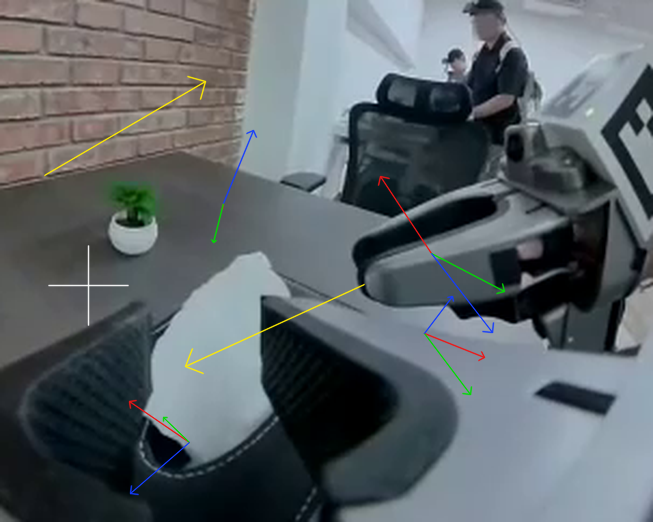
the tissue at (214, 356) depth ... 158 mm.
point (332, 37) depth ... 1046 mm.
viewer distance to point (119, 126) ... 551 mm.
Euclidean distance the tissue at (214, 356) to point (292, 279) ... 265 mm.
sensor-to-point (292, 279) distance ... 422 mm.
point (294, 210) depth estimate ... 611 mm.
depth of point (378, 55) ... 2910 mm.
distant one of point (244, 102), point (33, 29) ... Point (244, 102).
